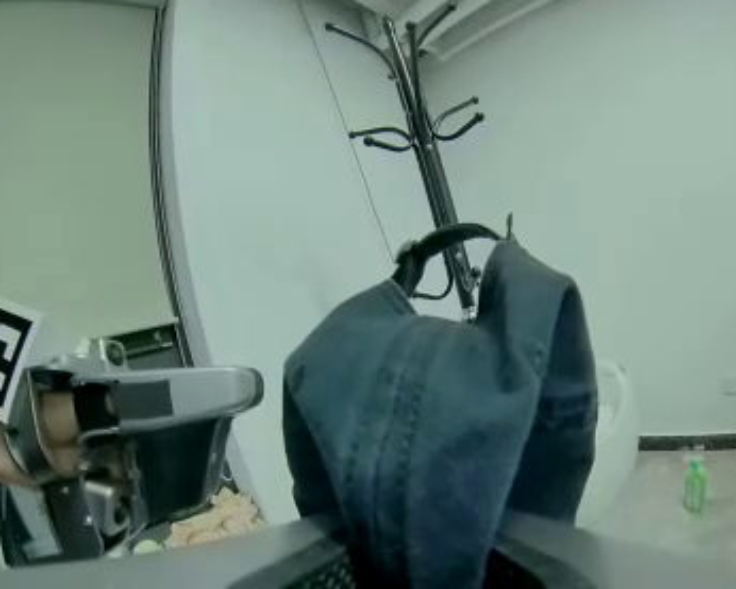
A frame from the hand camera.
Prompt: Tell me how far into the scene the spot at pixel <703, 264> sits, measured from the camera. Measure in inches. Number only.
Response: 40.4

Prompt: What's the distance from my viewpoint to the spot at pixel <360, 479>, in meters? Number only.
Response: 0.070

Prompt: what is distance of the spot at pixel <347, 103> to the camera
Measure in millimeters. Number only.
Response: 1444

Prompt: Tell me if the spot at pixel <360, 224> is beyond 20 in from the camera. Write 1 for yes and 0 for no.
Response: 1

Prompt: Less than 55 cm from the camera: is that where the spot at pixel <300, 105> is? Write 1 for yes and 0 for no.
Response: 0

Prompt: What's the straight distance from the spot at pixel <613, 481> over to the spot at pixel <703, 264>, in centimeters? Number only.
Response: 108.6

